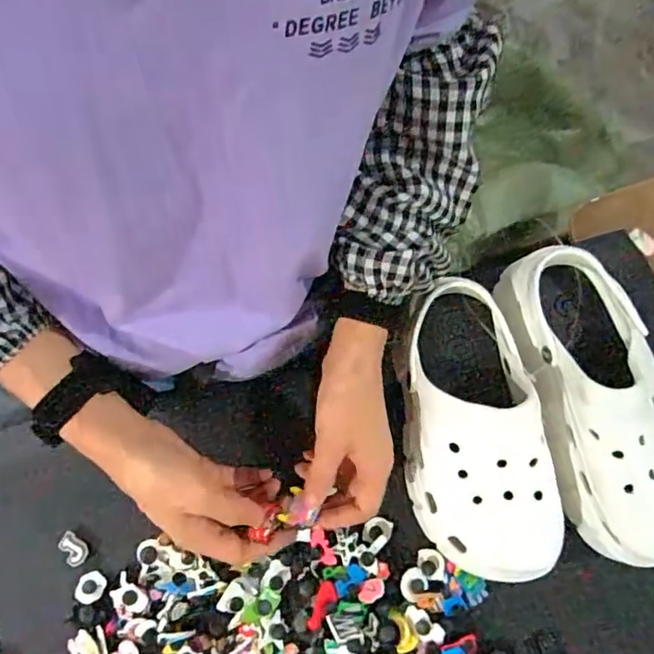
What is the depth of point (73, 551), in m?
0.47
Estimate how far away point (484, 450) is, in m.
0.41
